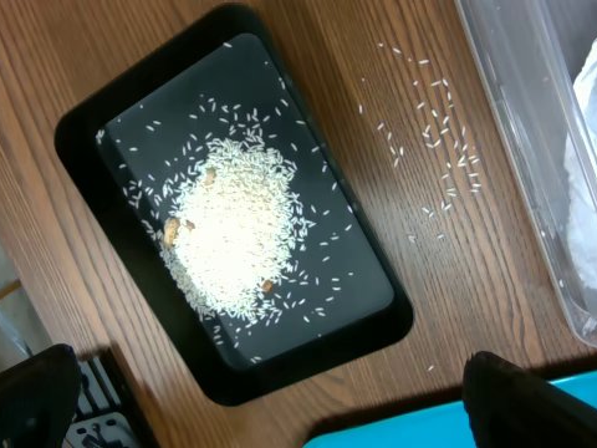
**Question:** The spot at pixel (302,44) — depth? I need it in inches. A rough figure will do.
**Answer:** Close to 12 inches.

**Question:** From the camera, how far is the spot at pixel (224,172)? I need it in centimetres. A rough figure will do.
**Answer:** The camera is 33 centimetres from the spot at pixel (224,172).

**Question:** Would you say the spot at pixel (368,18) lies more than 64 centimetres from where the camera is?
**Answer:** No.

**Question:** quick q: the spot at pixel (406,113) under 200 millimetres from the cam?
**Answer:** No.

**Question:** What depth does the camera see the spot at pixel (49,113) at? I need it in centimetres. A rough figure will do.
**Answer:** Close to 34 centimetres.

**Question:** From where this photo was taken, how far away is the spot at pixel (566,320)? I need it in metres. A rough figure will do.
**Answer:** 0.33 metres.

